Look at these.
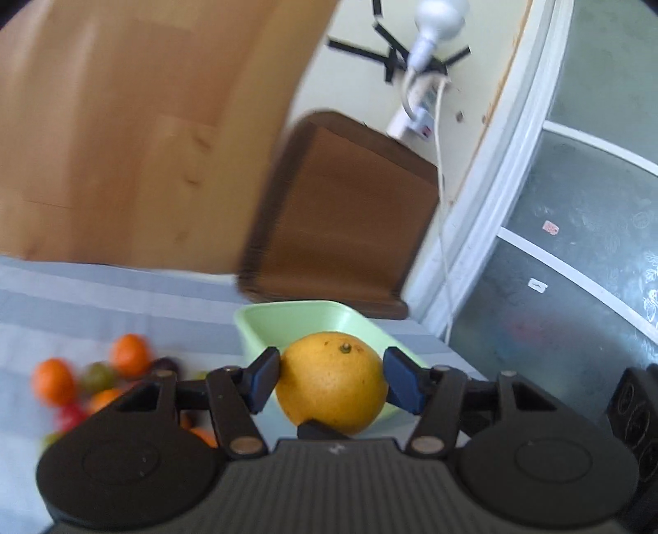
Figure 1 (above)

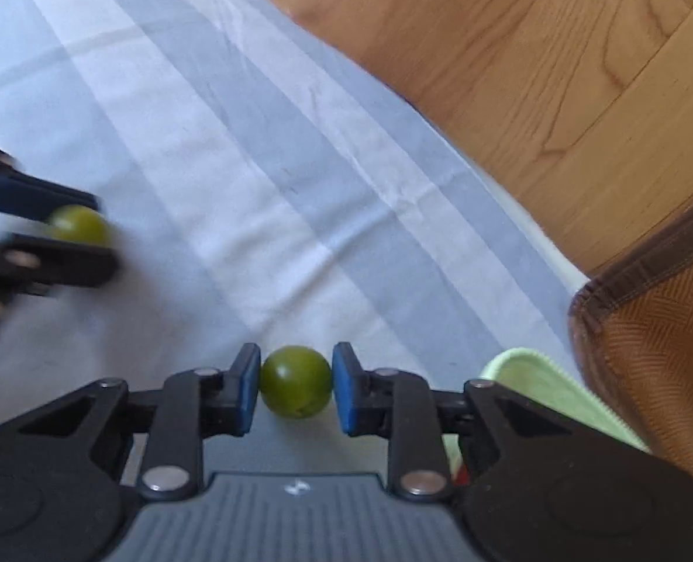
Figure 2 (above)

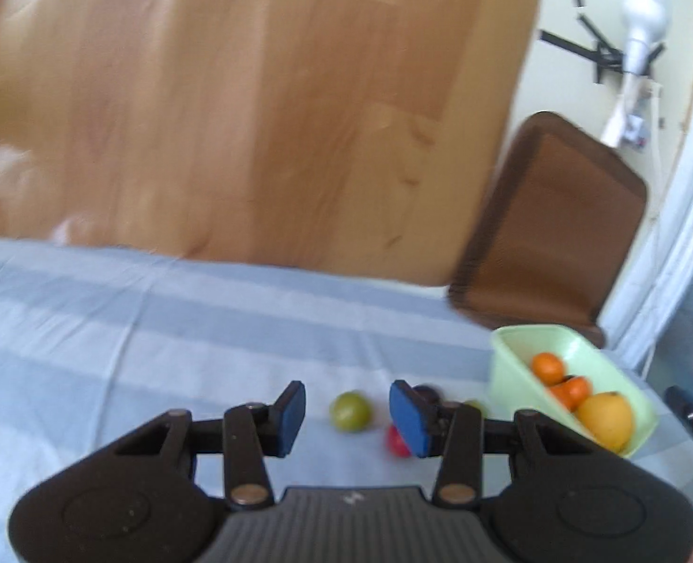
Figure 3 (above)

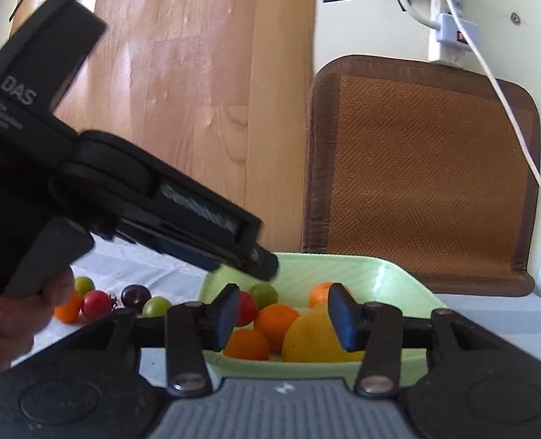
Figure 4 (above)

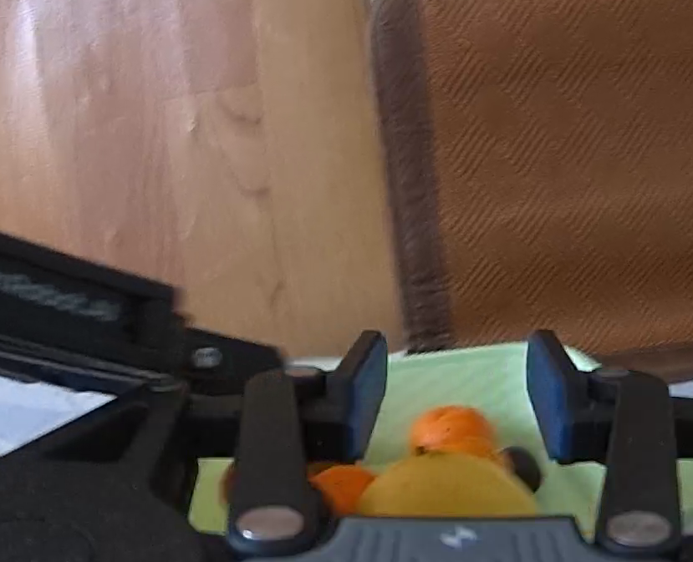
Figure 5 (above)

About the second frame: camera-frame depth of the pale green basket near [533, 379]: 20.2 cm.
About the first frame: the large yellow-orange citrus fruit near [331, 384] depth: 11.9 cm.
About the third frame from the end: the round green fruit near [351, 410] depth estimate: 21.1 cm.
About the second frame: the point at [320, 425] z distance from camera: 18.4 cm.
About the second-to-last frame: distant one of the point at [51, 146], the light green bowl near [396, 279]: The light green bowl near [396, 279].
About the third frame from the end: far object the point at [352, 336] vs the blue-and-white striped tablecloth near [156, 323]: The point at [352, 336].
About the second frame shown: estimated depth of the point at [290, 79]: 30.9 cm.
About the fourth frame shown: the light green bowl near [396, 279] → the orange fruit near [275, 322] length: 12.1 cm.
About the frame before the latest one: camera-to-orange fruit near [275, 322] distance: 21.8 cm.
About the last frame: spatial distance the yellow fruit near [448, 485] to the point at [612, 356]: 28.9 cm.
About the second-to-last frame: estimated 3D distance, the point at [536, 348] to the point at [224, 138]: 47.8 cm.
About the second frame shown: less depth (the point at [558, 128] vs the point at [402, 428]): The point at [402, 428].
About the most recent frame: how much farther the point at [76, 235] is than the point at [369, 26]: 11.1 cm.
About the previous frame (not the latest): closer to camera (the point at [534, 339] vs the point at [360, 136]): The point at [534, 339].
